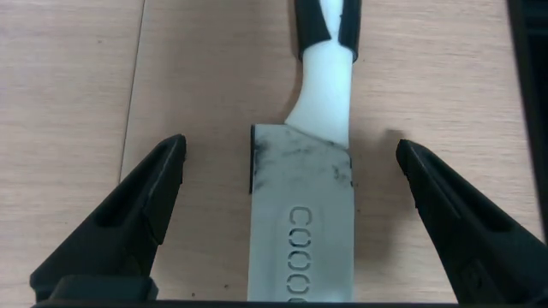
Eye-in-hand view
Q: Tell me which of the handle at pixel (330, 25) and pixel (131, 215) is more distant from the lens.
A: handle at pixel (330, 25)
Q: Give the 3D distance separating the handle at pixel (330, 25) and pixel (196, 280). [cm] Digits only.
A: 12.8
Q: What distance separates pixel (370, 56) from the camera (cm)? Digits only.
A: 13.5
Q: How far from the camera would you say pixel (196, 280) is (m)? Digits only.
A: 0.119
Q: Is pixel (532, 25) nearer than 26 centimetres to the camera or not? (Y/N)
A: Y
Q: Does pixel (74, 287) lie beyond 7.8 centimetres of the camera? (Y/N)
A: N
